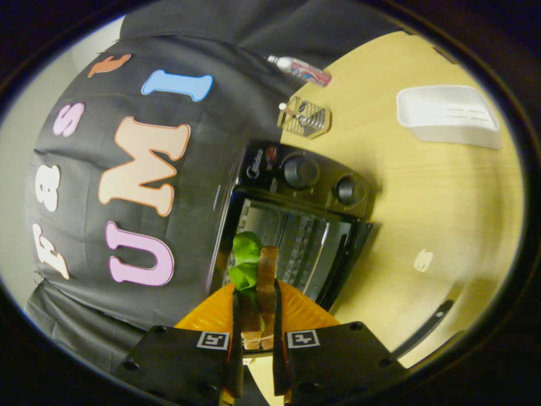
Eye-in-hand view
1. What's the depth to the spot at pixel (355, 96) (inches)?
Approximately 12.2 inches.
2. Could you estimate how far the orange plate seen at (305, 313) is from the camera (inches)?
3.4 inches or so.
3. Which is nearer in depth, the spot at pixel (191, 102) or the sandwich seen at (262, 293)?
The sandwich seen at (262, 293), I think.
4. How much distance separates the camera from the spot at pixel (300, 298) (inches)?
Roughly 4.1 inches.
